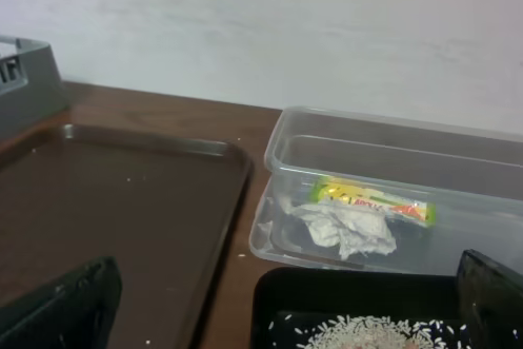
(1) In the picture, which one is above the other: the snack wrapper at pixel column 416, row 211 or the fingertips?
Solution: In the picture, the snack wrapper at pixel column 416, row 211 is above the fingertips.
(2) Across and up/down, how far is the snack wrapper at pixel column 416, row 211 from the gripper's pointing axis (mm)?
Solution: The sideways and vertical offset from the gripper's axis to the snack wrapper at pixel column 416, row 211 is 143 mm to the right and 132 mm down.
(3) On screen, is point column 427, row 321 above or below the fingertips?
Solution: In the frame, point column 427, row 321 is below the fingertips.
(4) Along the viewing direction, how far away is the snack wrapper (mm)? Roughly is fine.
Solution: The snack wrapper sits 365 mm from the camera.
